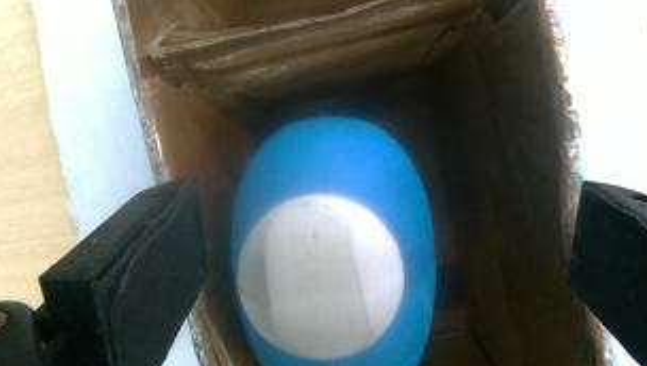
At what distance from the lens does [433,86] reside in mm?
253

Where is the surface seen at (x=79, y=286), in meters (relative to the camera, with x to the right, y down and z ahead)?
(-0.032, 0.014, 0.062)

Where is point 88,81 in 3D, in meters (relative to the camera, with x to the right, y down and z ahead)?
(-0.148, -0.064, 0.295)

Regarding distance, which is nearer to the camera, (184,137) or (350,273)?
(350,273)

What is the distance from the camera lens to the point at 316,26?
4.80 inches

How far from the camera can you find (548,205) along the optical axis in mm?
125

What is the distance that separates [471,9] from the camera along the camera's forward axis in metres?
0.139

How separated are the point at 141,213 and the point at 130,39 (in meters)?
0.057

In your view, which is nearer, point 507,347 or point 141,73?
point 141,73

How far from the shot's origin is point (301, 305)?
0.292 ft

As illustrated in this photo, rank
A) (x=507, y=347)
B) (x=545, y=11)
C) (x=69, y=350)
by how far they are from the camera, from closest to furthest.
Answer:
(x=69, y=350) → (x=545, y=11) → (x=507, y=347)

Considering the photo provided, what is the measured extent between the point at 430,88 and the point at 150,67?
0.174m

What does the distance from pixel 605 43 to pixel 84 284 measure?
30.4cm

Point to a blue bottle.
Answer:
[335,262]

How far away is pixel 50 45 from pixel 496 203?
0.285 meters

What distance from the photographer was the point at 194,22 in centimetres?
14.1

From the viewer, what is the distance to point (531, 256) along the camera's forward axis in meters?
0.147

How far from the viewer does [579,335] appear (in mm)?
119
